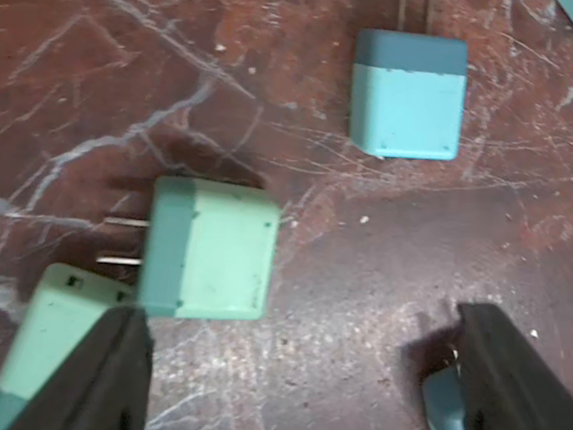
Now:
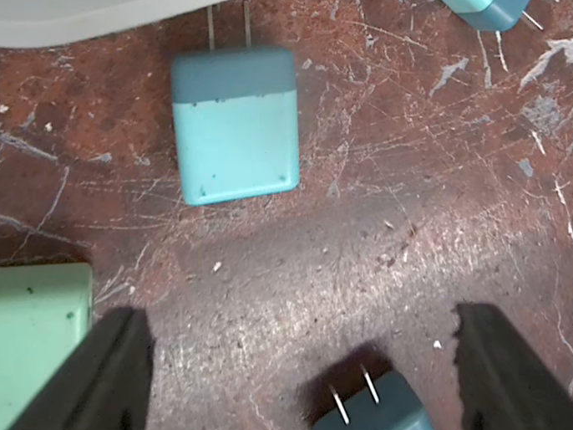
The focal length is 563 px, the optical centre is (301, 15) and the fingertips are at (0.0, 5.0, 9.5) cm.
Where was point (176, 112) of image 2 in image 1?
[370, 75]
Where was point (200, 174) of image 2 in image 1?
[382, 129]
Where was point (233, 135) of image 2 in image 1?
[413, 103]
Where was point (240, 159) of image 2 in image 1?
[415, 124]
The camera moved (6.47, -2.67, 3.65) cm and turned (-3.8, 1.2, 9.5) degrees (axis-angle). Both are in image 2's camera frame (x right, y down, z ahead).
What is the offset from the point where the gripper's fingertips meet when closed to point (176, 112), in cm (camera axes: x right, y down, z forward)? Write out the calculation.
Match in image 1: (370, 75)
Lens distortion: small
Corrected for the turn = (370, 75) rotated by (3.8, -1.2, -9.5) degrees = (364, 26)
Shift in x = 364 - 176 = 188 px
Pixels from centre = 364 - 301 = 63 px
Depth = (focal length * move right - pixels from centre * move ahead) / shift = (563 * 6.47 - 63 * 3.65) / 188 = (3642.61 - 229.95) / 188 = 3412.66 / 188 = 18.2 cm
Right of the camera: about -4.0 cm
Down from the camera: about 2.9 cm
From the fingertips = (right, down, depth) - fingertips = (-4.0, 2.9, 18.2) - (0.0, 5.0, 9.5) = (-4.0, -2.1, 8.7) cm
Between the fingers? no
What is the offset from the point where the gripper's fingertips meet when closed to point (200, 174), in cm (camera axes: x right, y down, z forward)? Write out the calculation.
Match in image 1: (382, 129)
Lens distortion: small
Corrected for the turn = (382, 129) rotated by (3.8, -1.2, -9.5) degrees = (384, 77)
Shift in x = 384 - 200 = 184 px
Pixels from centre = 384 - 301 = 83 px
Depth = (focal length * move right - pixels from centre * move ahead) / shift = (563 * 6.47 - 83 * 3.65) / 184 = (3642.61 - 302.95) / 184 = 3339.66 / 184 = 18.2 cm
Right of the camera: about -3.3 cm
Down from the camera: about 4.8 cm
From the fingertips = (right, down, depth) - fingertips = (-3.3, 4.8, 18.2) - (0.0, 5.0, 9.5) = (-3.3, -0.2, 8.7) cm
Between the fingers? no
